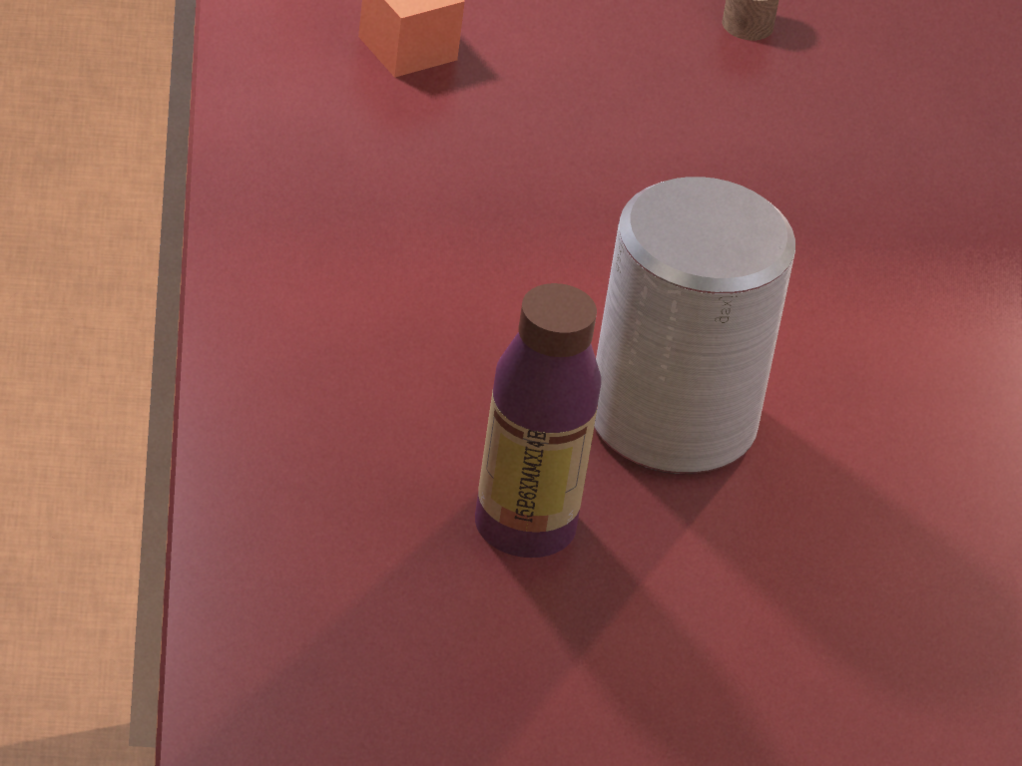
sensor-to-block at (411, 32) distance (m) ... 1.77
Euclidean the block at (411, 32)–the can at (691, 323) (m) ... 0.30
the can at (691, 323) depth value (m) ... 1.53
depth reading for the bottle at (540, 426) (m) ... 1.50
Distance (the bottle at (540, 426), the surface at (991, 160)) (m) ... 0.38
camera range to the surface at (40, 3) (m) ... 2.96
depth at the surface at (991, 160) (m) ... 1.79
